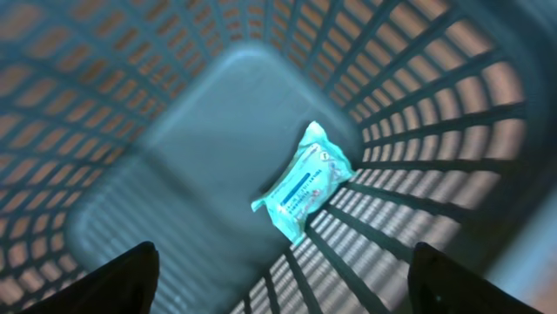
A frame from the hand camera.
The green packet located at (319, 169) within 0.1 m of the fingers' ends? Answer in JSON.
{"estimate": false}
